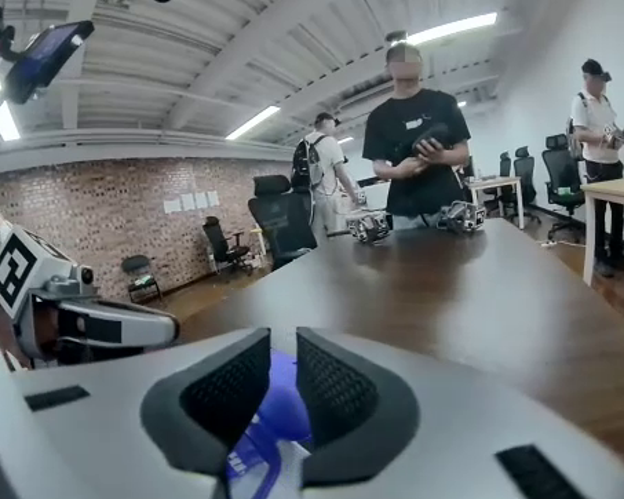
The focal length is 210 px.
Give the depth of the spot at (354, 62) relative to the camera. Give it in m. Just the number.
2.46

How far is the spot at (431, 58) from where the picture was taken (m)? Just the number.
2.49

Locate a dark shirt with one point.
(411, 196)

